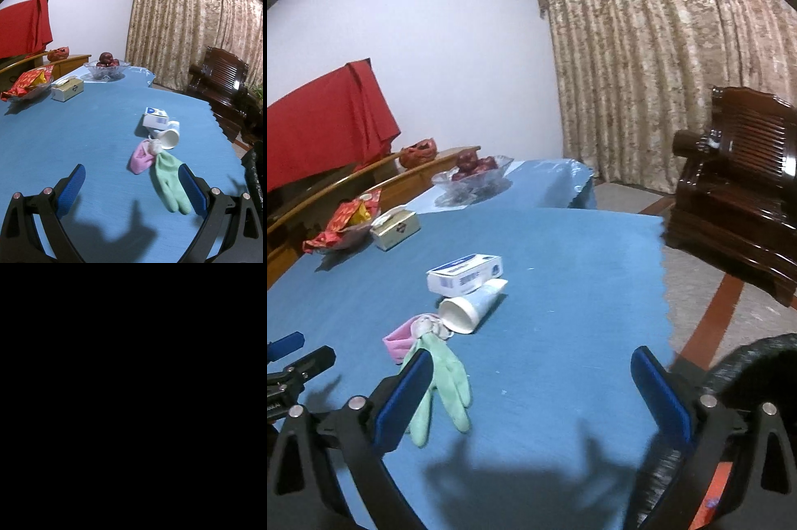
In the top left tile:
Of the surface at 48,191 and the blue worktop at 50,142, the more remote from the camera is the blue worktop at 50,142.
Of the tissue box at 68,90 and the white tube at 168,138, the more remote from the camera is the tissue box.
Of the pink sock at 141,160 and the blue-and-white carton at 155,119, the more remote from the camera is the blue-and-white carton.
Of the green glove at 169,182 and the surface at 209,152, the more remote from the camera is the surface at 209,152.
